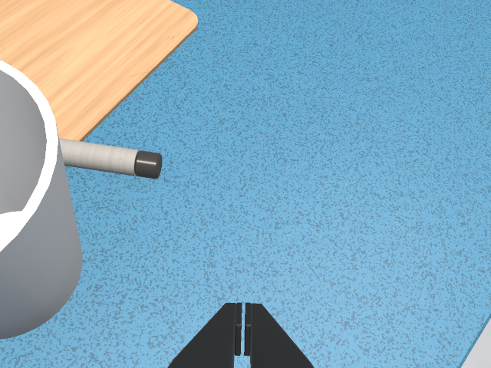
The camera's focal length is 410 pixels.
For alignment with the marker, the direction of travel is left.
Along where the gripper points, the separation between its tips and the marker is 6.5cm.
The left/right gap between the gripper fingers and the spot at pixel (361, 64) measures 7.9cm to the right.
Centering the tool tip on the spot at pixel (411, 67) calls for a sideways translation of 11.5cm to the right.
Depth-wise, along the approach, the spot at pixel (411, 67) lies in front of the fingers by 15.7cm.
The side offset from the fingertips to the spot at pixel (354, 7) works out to 8.3cm to the right.
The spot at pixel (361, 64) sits 27.9cm from the camera.
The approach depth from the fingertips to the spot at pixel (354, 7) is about 19.1cm.
